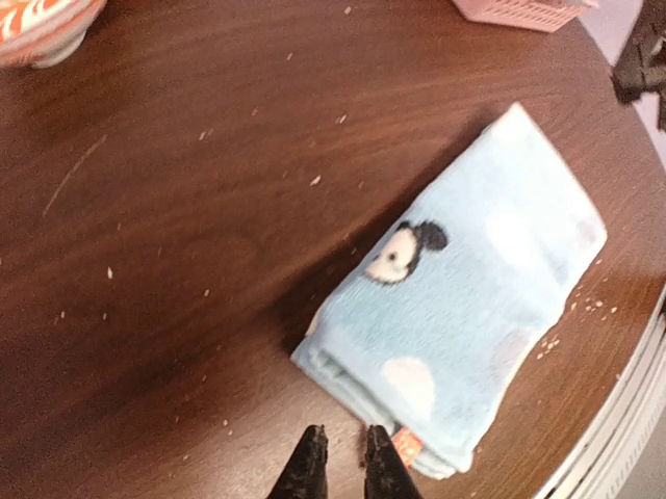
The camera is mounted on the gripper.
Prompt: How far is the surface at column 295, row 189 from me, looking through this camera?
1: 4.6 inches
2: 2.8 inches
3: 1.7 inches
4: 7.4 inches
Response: 4

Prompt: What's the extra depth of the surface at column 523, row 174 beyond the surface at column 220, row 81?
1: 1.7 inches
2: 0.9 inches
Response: 1

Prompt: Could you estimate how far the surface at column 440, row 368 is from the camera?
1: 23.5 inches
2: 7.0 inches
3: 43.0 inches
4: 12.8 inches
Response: 2

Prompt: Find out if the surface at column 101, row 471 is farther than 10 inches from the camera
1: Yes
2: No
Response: 2

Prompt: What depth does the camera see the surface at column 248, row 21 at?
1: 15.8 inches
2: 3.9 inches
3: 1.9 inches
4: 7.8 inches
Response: 4

